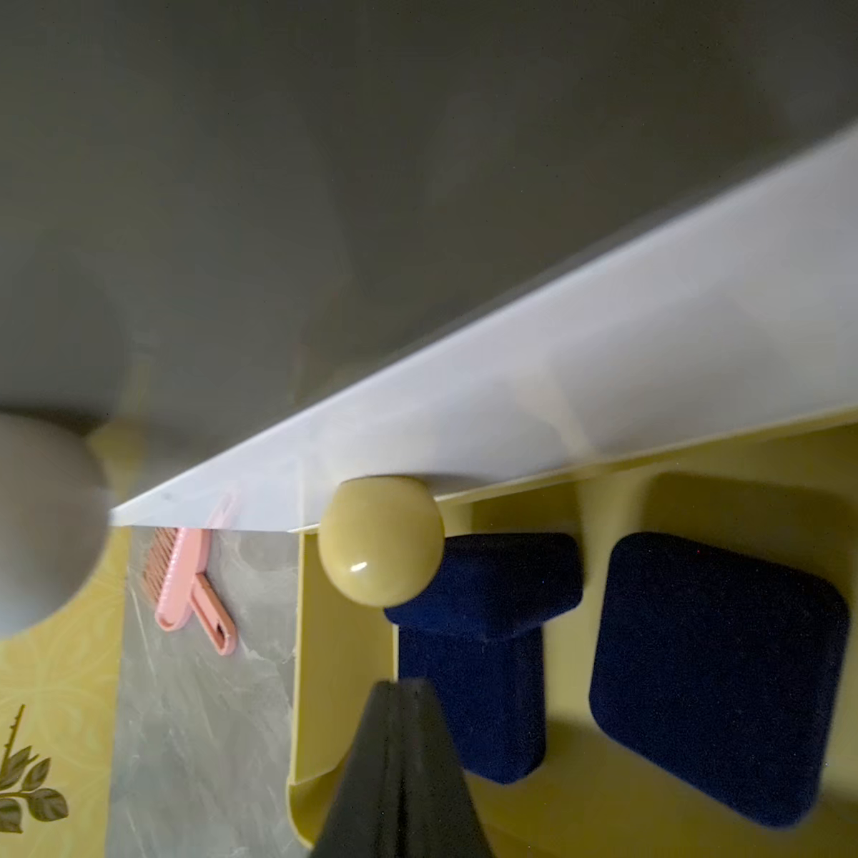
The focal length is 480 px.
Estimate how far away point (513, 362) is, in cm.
5.7
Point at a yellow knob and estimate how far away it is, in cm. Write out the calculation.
Pixel: (380, 534)
Endpoints: (318, 541), (443, 541)
Size in the image = 443 - 318 = 125 px
Real size ≈ 2.9 cm
Depth = focal length · real size / size in the image = 480 · 2.9 / 125 = 11.1 cm
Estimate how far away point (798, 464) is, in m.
0.140
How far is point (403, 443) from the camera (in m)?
0.088
